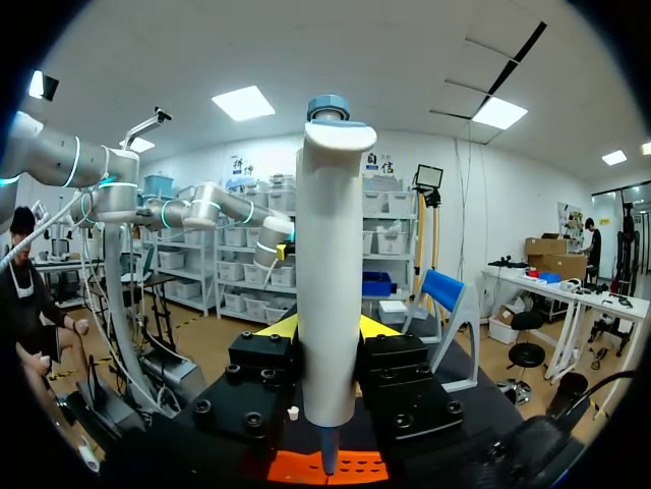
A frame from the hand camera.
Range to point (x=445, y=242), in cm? Point (x=445, y=242) sits about 254.0 centimeters away.
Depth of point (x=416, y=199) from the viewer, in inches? The camera is 83.3 inches from point (x=416, y=199).
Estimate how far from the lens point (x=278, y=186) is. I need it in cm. It's about 232.0 centimeters away.
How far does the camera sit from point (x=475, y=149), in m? The depth is 2.501 meters.
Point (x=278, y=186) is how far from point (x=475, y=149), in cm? roughly 289.7 centimeters
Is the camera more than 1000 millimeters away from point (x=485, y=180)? yes
